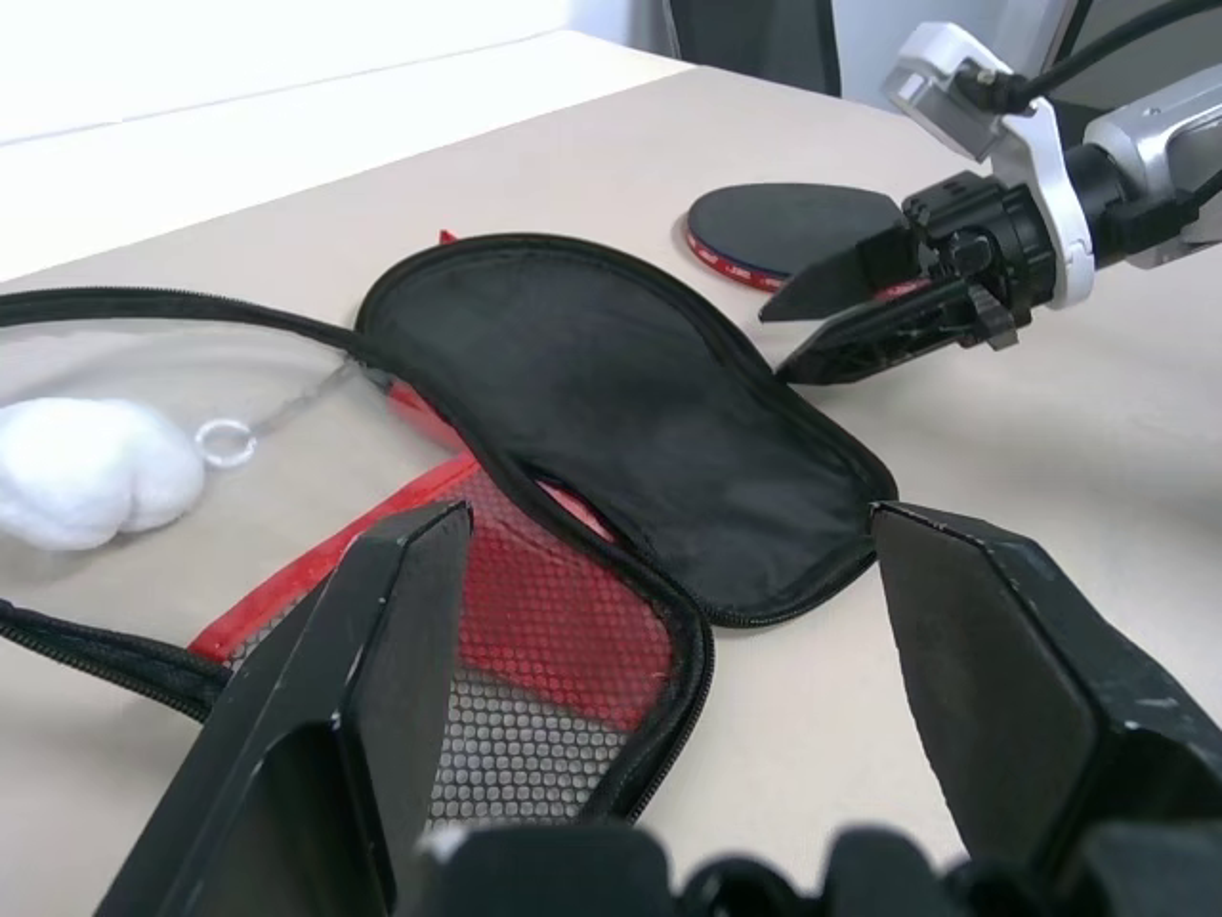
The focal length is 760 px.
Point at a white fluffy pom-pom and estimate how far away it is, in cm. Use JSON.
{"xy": [90, 469], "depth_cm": 22.5}
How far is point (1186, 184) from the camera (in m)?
0.27
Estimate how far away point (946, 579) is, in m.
0.08
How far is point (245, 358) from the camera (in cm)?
32.8
